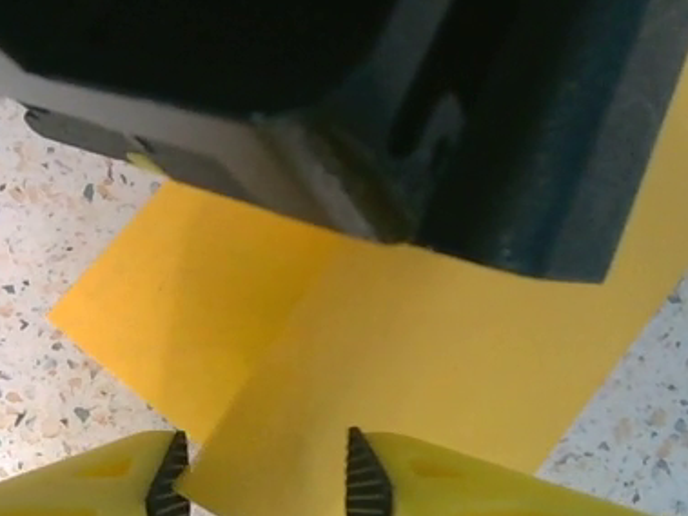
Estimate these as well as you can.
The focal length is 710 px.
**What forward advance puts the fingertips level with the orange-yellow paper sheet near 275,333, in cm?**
4.6

